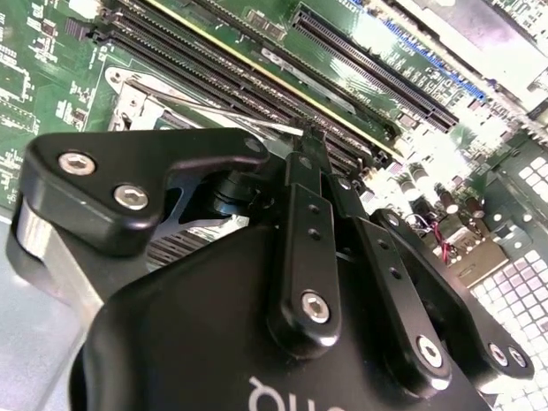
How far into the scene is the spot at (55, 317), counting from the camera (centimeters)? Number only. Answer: 19.6
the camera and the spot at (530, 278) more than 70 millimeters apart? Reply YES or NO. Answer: YES.
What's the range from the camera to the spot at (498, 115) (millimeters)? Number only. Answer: 172
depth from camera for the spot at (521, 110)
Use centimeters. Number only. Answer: 9.7
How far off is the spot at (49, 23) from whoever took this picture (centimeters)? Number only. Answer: 15.5
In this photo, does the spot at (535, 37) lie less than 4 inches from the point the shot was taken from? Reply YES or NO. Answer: NO.
